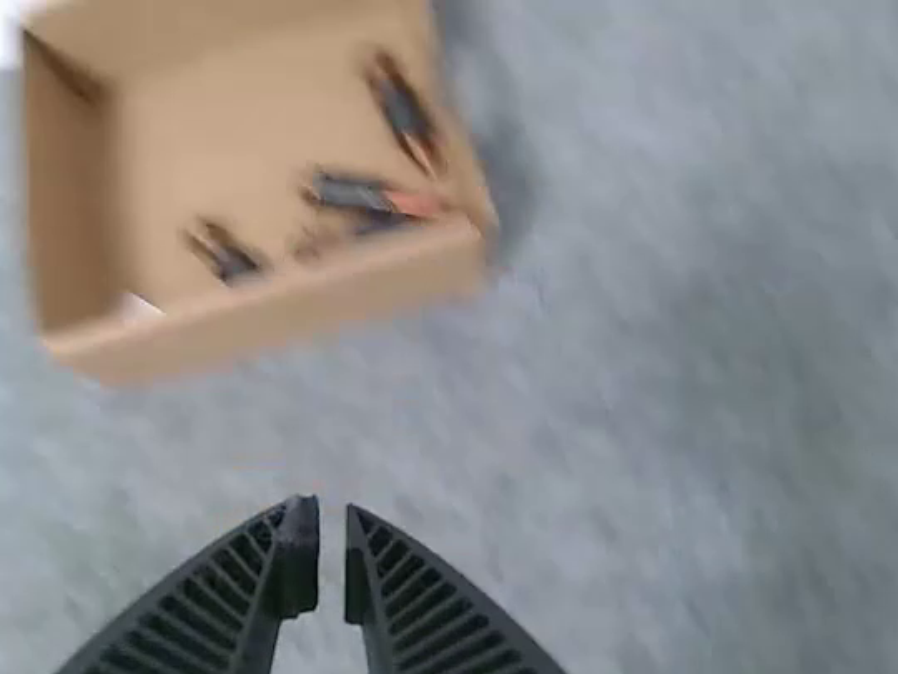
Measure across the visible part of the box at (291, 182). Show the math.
True span ≈ 20.8 cm
Opposite edges: (26, 194), (483, 175)
Span in the image = sqrt((483 - 26)^2 + (194 - 175)^2) = 457 px
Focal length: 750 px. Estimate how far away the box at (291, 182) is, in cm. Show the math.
Depth = focal length * true span / span in the image = 750 * 20.8 / 457 = 34.1 cm
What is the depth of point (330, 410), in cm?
35.3
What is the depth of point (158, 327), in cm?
30.7
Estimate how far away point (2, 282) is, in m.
0.403
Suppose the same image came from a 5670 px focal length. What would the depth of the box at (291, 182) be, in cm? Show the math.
Depth = focal length * true span / span in the image = 5670 * 20.8 / 457 = 258.1 cm
